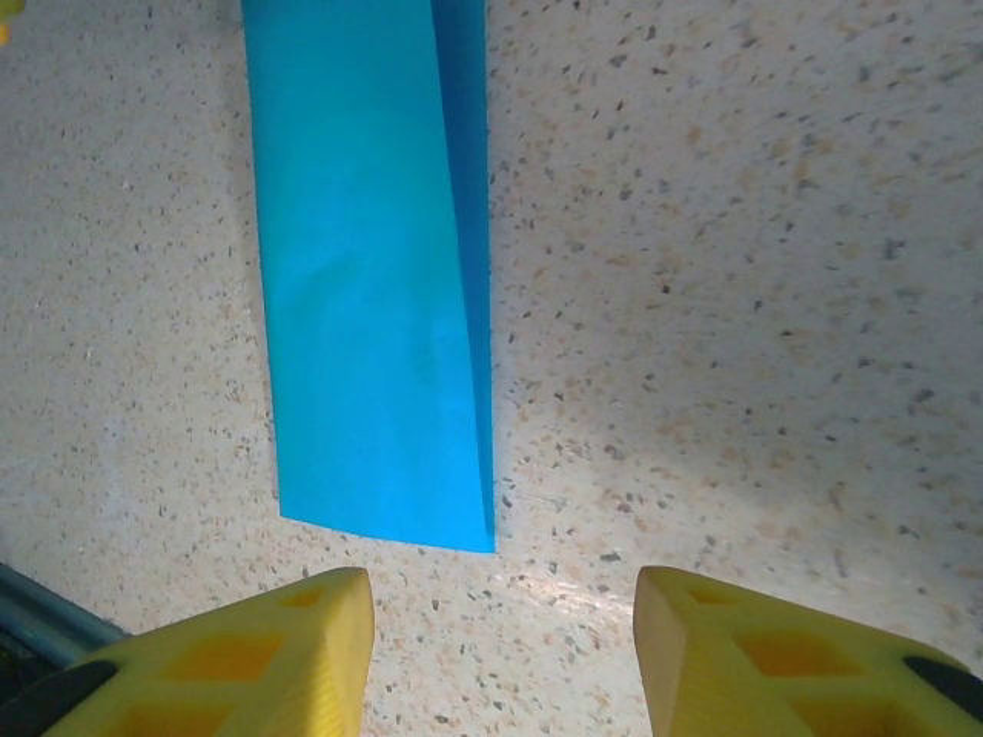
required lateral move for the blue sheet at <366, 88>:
left
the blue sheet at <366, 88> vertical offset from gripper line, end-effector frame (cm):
up by 7.0
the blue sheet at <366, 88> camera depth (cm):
19.0
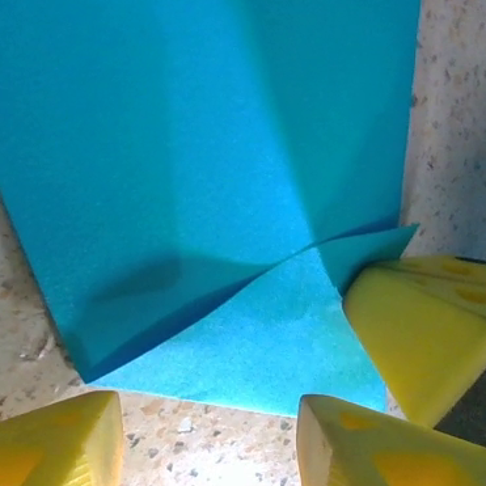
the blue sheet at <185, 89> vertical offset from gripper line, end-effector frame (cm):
up by 5.4
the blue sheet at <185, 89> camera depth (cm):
9.2
